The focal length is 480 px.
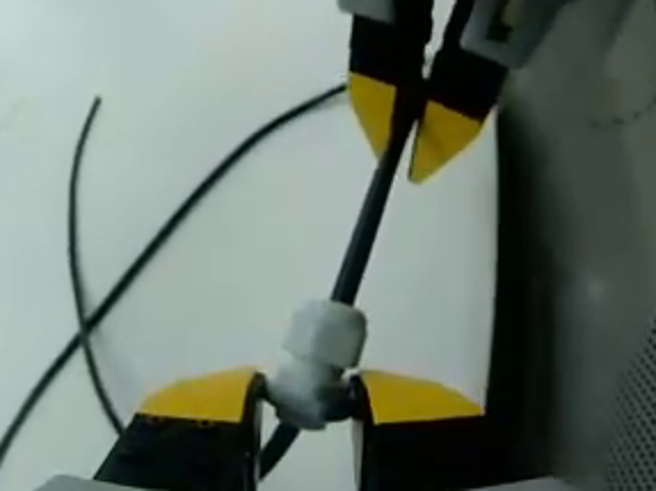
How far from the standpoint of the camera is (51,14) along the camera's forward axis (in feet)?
2.142

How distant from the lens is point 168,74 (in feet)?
1.380

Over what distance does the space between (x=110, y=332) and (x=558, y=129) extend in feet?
1.013

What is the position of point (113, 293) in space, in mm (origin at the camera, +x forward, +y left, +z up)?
(308, 145, -37)

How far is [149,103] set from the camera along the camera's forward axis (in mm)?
407

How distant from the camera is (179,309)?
28.9 centimetres

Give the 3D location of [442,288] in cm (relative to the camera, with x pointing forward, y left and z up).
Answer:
(24.4, -5.8, -2.3)

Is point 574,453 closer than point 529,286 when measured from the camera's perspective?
Yes

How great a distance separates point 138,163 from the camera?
0.370 m

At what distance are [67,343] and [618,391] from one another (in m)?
0.332

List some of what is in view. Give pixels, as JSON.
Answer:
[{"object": "black cable", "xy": [366, 231]}, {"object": "white cable gland", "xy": [318, 352]}]

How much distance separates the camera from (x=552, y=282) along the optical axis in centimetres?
23.1

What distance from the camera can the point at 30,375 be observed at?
299 mm

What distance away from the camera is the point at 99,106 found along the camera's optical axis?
43.5cm

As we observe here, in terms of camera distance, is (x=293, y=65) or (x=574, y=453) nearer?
(x=574, y=453)

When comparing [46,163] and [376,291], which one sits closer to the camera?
[376,291]

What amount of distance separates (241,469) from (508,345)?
7.24 inches

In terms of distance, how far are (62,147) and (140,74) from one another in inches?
4.31
